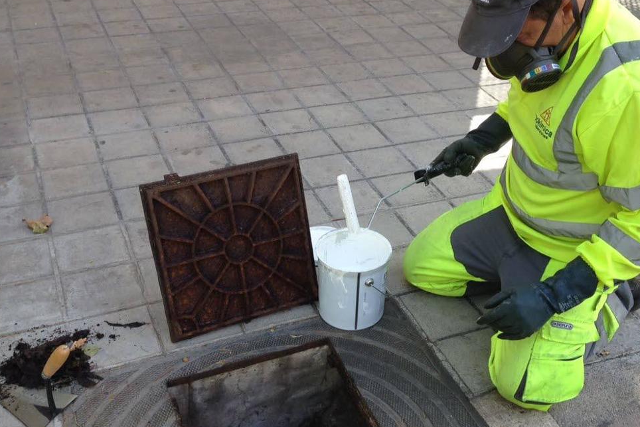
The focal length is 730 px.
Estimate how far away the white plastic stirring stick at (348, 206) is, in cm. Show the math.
Endpoints: (340, 174), (354, 232)
True size ~ 25.4 cm
Size in pixels = sqrt((354 - 340)**2 + (232 - 174)**2) = 60 px
Depth = focal length * true size / size in pixels = 730 * 25.4 / 60 = 309.0 cm
